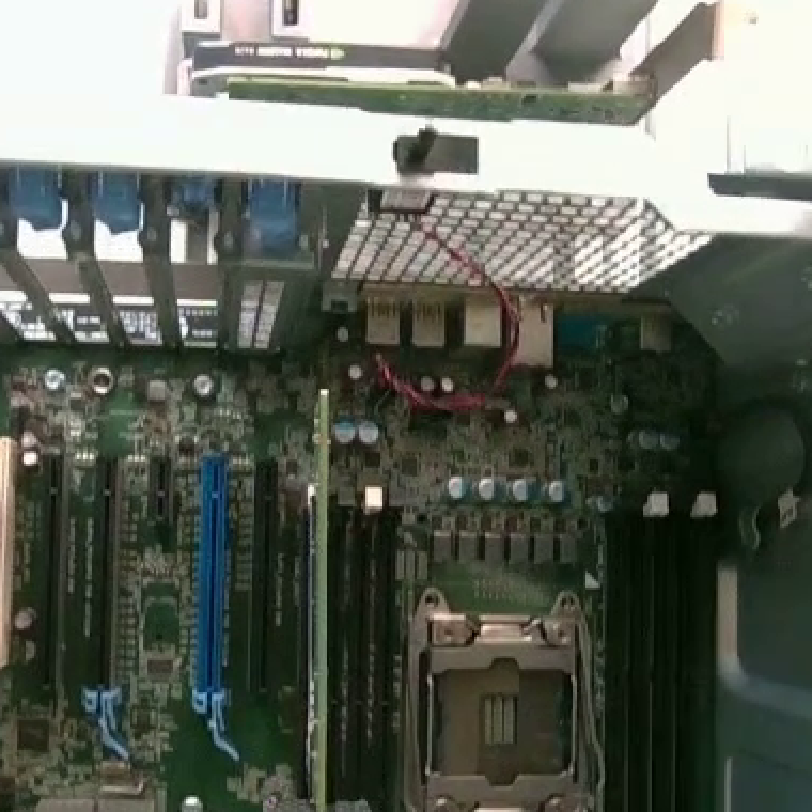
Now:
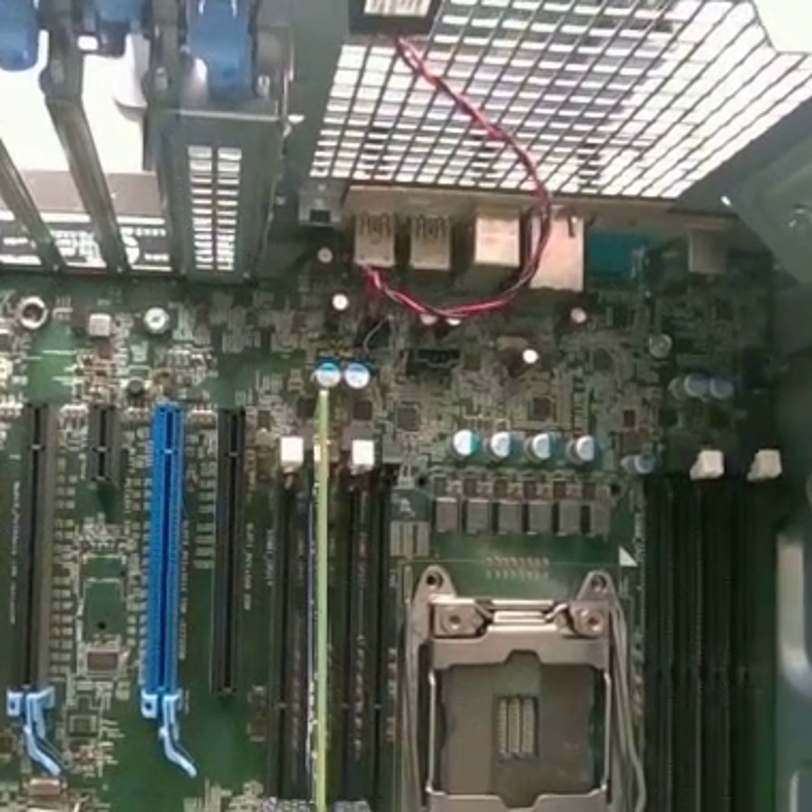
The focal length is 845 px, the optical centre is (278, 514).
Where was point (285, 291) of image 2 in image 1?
[309, 362]
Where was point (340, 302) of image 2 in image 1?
[355, 372]
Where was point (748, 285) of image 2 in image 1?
[694, 352]
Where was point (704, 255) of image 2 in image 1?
[653, 334]
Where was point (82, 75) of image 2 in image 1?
[169, 233]
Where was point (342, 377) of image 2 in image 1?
[356, 433]
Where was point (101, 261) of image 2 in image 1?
[158, 338]
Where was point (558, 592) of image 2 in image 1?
[534, 610]
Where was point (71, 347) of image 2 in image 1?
[133, 408]
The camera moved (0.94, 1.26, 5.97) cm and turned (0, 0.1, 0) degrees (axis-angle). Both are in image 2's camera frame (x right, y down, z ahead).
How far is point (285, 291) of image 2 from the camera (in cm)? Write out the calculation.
Match in image 1: (309, 362)
Lens distortion: small
Corrected for the turn = (309, 362) rotated by (0, -0.1, 0) degrees = (308, 362)
Parallax in y = 362 − 291 = 71 px
Pixels from centre = 362 − 514 = -152 px
Depth = (focal length × move down − pixels from centre × move ahead) ÷ parallax = (845 × 1.26 − (-152) × 5.97) ÷ 71 = (1064.7 − (-907.44)) ÷ 71 = 1972.14 ÷ 71 = 27.8 cm
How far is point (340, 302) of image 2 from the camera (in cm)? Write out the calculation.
Match in image 1: (355, 372)
Lens distortion: small
Corrected for the turn = (355, 372) rotated by (0, -0.1, 0) degrees = (354, 372)
Parallax in y = 372 − 302 = 70 px
Pixels from centre = 372 − 514 = -142 px
Depth = (focal length × move down − pixels from centre × move ahead) ÷ parallax = (845 × 1.26 − (-142) × 5.97) ÷ 70 = (1064.7 − (-847.74)) ÷ 70 = 1912.44 ÷ 70 = 27.3 cm
